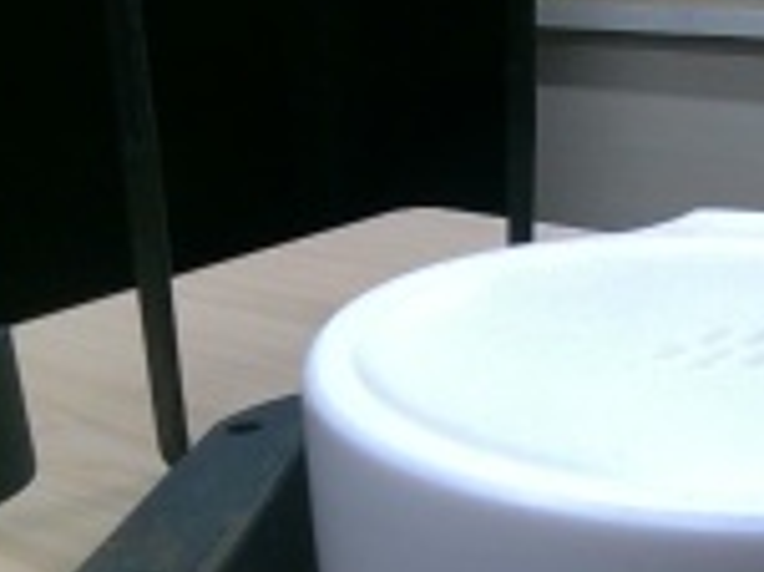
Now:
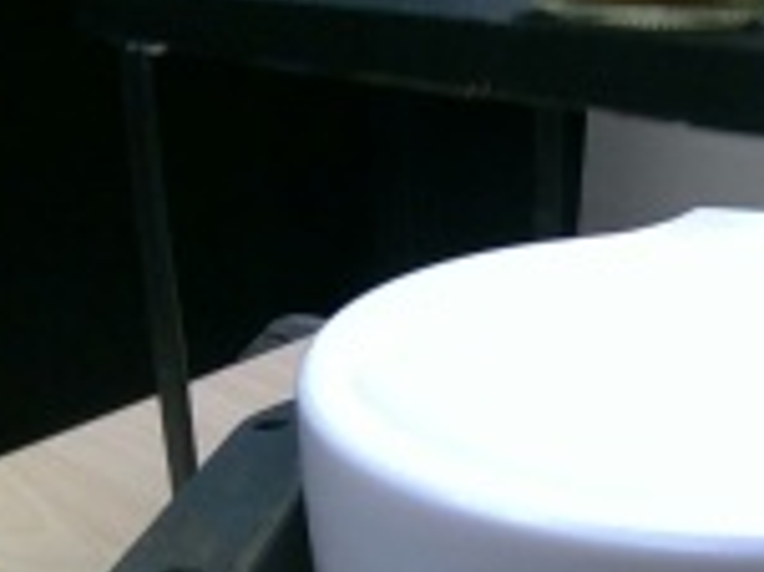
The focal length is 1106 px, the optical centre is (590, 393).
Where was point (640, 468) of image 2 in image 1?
moved
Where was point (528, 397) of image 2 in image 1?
moved
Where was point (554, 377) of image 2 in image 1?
moved
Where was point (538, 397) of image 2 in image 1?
moved
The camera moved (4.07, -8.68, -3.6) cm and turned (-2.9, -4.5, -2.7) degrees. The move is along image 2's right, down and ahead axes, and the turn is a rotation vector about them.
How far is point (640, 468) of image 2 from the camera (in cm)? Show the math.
In image 1: it moved, so can't triangulate
Estimated depth ≈ 6.3 cm
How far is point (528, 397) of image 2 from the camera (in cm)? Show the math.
In image 1: it moved, so can't triangulate
Estimated depth ≈ 7.2 cm
